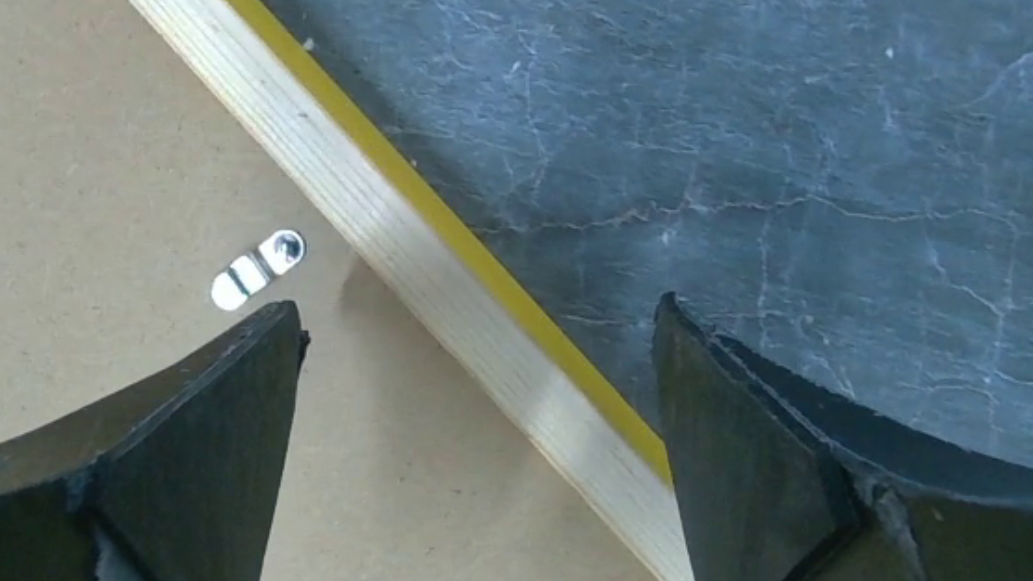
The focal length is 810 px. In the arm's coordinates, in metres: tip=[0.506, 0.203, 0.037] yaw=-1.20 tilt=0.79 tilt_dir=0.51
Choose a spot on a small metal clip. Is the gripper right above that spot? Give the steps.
Small metal clip: at (275, 257)
Where the gripper would land: (484, 303)
Offset right in the picture ≈ -0.046 m
Offset up in the picture ≈ 0.008 m
Picture right, in the arm's axes = (cos(yaw), sin(yaw)) = (cos(-1.20), sin(-1.20)) = (0.362, -0.932)
Picture up, in the arm's axes = (-sin(yaw), cos(yaw)) = (0.932, 0.362)
Move = offset right · picture right + offset up · picture up = -0.046 · (0.362, -0.932) + 0.008 · (0.932, 0.362) = (-0.009, 0.046) m
Goal = tip + move = (0.506, 0.203) + (-0.009, 0.046) = (0.497, 0.249) m
Distance to move = √((-0.009)² + 0.046²) = 0.047 m
Lined up (within 0.02 m)? 0.047 ≥ 0.02, so no
